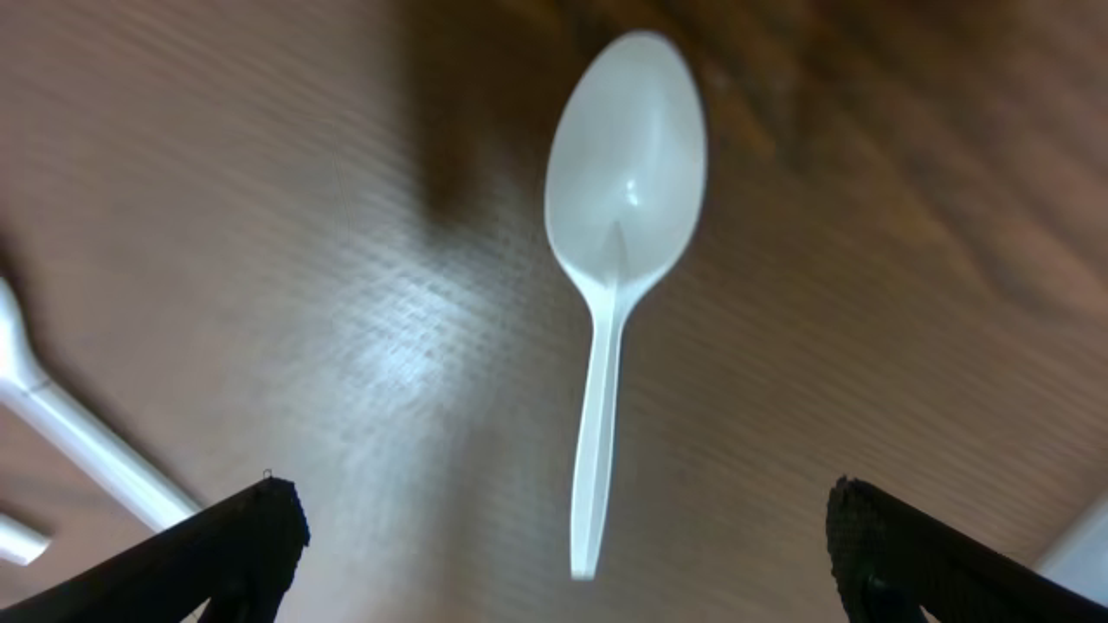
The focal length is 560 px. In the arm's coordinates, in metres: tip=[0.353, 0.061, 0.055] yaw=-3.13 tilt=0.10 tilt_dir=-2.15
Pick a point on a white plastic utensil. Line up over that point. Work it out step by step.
White plastic utensil: at (629, 158)
Going straight down, the gripper lands at: (541, 339)
Offset right in the picture ≈ 0.021 m
Offset up in the picture ≈ 0.052 m
Picture right, in the arm's axes = (cos(yaw), sin(yaw)) = (cos(-3.13), sin(-3.13)) = (-1.000, -0.012)
Picture up, in the arm's axes = (-sin(yaw), cos(yaw)) = (0.012, -1.000)
Move = offset right × picture right + offset up × picture up = 0.021 × (-1.000, -0.012) + 0.052 × (0.012, -1.000) = (-0.020, -0.052) m
Goal = tip + move = (0.353, 0.061) + (-0.020, -0.052) = (0.333, 0.009) m
Distance to move = √((-0.020)² + (-0.052)²) = 0.056 m
Lined up to begin with (within 0.02 m)? 0.056 ≥ 0.02, so no
